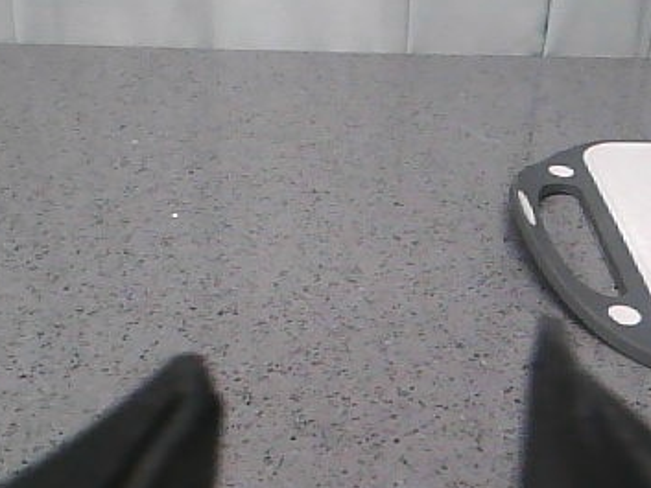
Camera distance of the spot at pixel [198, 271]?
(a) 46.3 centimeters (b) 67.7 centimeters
(a)
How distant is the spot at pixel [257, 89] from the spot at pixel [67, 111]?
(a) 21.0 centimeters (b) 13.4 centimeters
(b)
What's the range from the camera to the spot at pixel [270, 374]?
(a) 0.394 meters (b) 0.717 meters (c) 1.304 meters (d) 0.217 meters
(a)
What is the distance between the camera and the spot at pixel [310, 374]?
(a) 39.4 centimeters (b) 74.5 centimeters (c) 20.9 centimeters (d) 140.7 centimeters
(a)
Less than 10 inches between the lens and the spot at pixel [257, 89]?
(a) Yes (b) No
(b)
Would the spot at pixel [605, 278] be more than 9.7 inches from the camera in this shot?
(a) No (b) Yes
(b)
